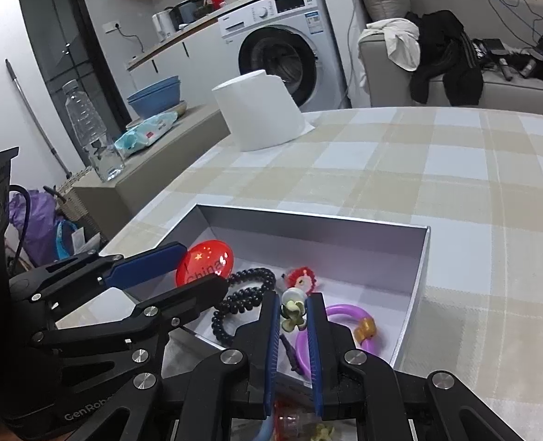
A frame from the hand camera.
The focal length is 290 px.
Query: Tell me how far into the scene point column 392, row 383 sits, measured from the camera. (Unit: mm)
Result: 61 millimetres
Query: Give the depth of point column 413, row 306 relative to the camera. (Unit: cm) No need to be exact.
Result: 11 centimetres
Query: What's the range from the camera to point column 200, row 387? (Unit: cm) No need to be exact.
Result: 6 centimetres
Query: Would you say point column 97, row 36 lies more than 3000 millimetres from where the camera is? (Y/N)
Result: N
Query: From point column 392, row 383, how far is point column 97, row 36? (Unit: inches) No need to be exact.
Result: 105 inches
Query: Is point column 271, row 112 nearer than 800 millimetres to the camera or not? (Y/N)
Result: Y
